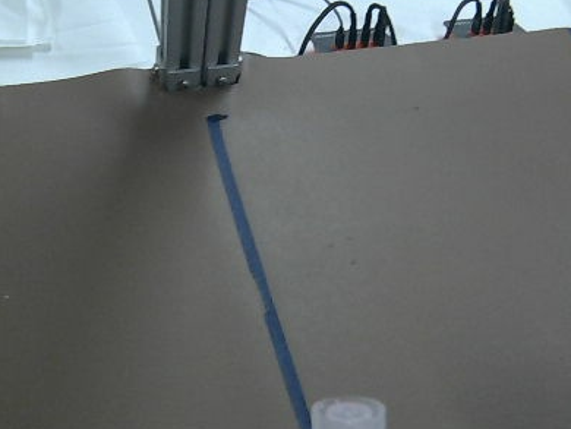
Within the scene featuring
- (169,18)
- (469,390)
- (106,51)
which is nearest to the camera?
(469,390)

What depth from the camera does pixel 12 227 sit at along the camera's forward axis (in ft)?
1.596

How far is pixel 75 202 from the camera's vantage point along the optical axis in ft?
1.656

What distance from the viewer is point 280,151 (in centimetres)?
56.2

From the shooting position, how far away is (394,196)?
0.557 m

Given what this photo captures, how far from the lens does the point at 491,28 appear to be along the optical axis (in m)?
0.787

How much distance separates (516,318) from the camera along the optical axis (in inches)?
20.20

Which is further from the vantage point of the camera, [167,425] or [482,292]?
[482,292]

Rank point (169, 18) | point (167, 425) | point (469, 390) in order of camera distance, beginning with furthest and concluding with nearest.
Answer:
point (169, 18) → point (469, 390) → point (167, 425)

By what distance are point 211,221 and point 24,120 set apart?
168 mm

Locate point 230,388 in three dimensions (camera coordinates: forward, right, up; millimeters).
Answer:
(448, -36, -115)

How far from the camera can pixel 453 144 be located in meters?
0.599

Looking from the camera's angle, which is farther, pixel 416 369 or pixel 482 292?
pixel 482 292

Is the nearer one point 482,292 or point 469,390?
point 469,390

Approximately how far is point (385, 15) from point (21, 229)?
0.426m

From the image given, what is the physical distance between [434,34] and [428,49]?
0.185 m

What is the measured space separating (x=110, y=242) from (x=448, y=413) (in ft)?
0.875

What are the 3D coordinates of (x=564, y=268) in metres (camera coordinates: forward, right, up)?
(0.545, 0.226, -0.044)

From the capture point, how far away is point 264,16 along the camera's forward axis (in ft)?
2.606

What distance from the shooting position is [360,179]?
56.0 centimetres

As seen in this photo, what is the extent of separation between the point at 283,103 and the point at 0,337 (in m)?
0.293

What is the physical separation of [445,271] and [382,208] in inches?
2.80

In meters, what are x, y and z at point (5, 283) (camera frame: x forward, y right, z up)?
(0.463, -0.189, -0.046)
